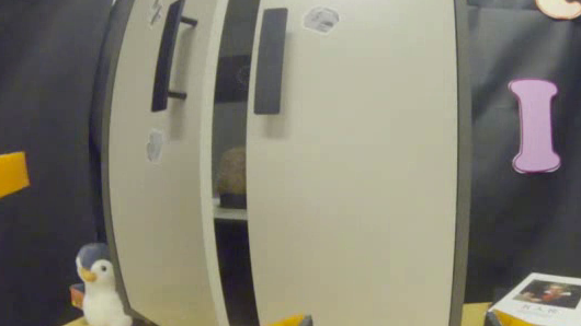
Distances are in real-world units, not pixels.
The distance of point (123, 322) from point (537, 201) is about 104.4 cm.
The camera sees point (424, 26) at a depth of 36.9 cm.
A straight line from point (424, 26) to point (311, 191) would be 26.0 cm long.
